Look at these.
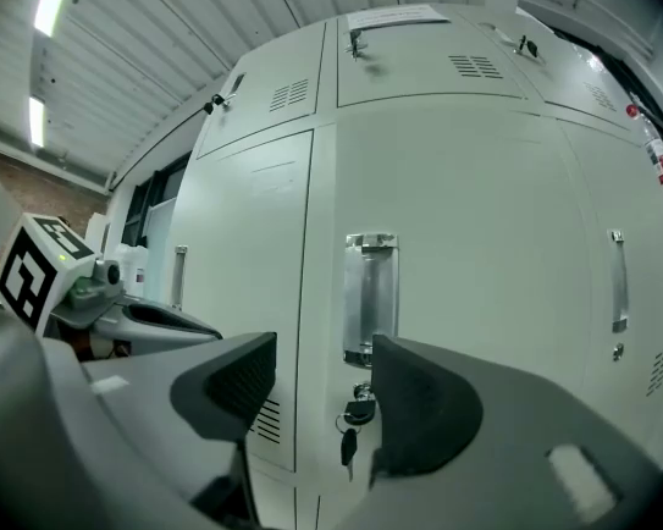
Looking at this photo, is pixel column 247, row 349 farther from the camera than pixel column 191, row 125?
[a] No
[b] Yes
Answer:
[a]
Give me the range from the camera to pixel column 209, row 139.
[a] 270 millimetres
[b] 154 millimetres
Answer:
[a]
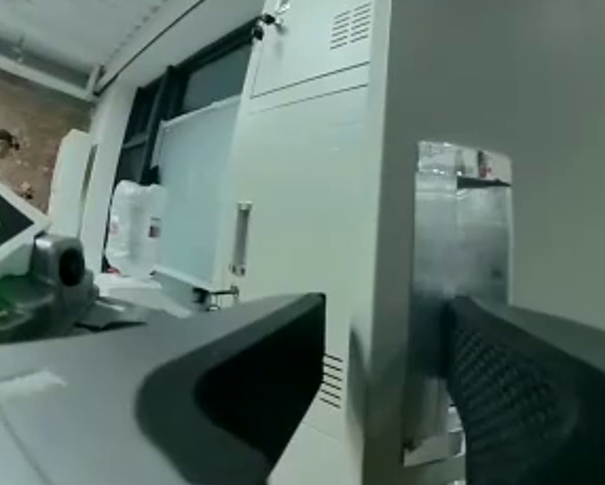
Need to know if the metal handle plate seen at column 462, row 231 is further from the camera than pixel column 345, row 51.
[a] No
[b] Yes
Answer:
[a]
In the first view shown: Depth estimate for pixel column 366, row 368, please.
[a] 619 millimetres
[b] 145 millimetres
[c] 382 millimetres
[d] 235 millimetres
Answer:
[b]
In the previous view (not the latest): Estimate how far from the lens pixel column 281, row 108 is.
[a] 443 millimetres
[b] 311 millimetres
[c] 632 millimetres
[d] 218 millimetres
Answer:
[d]
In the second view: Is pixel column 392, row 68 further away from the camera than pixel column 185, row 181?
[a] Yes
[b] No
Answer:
[b]
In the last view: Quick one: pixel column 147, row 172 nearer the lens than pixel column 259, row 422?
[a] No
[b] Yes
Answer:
[a]
